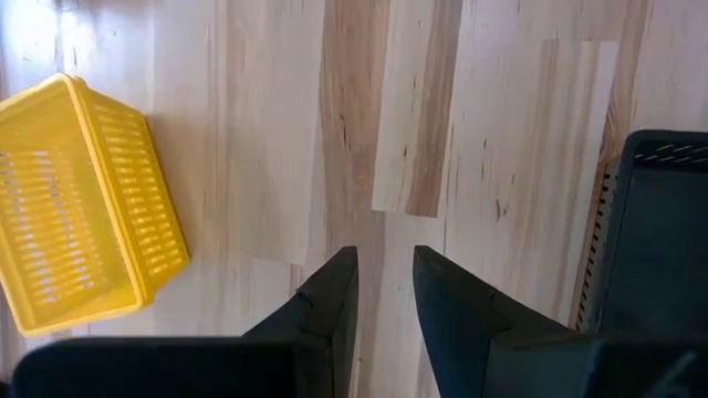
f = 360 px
how far is the black basket located at (645, 289) in front of gripper along the direction its pointing
Report lengths in meters. Roughly is fine. about 0.08 meters
how far left or right do the fingers have to go to be in line with the yellow basket located at (92, 242)
Report lengths in meters. Roughly is fine. 0.23 meters left
The black basket located at (645, 289) sits on which side of the fingers, left or right? right
Along the tool's pointing axis, how far past the tip is the yellow basket located at (92, 242) (meters)? Roughly is fine. about 0.17 meters
